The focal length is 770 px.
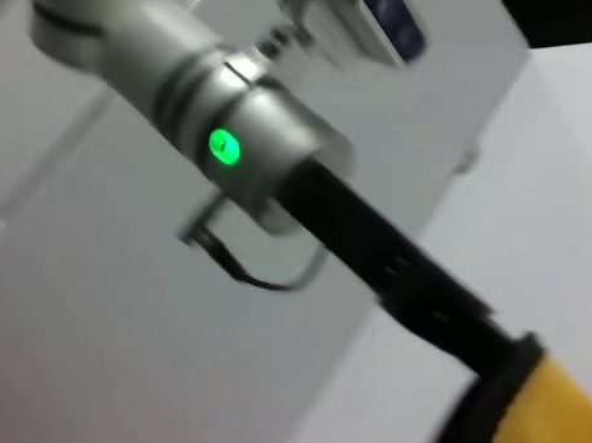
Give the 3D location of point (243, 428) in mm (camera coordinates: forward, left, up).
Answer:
(809, 55, -217)

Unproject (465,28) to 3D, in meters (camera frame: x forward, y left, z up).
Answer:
(0.947, -0.207, 0.236)

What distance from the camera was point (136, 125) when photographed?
0.731m

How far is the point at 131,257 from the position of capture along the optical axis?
0.732 metres

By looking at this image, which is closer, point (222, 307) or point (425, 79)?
point (222, 307)

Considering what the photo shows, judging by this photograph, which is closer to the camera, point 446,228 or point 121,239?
point 121,239

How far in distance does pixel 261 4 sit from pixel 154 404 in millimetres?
417

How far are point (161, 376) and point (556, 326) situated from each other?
15.05 inches

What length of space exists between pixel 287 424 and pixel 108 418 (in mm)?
203

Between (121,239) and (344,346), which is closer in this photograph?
(121,239)

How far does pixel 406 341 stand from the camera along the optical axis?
2.727ft

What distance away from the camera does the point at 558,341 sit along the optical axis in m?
0.719

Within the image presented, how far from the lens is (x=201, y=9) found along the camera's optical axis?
2.508 feet

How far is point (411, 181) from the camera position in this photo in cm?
91.5

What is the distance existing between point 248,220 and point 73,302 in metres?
0.195

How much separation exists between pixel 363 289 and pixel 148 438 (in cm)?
29.0

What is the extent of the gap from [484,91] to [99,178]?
505mm

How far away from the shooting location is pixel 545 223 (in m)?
0.818

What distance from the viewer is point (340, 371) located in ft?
2.830

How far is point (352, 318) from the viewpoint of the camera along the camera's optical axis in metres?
0.877

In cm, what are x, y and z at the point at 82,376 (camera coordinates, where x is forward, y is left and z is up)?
(71.0, 19.6, -14.2)
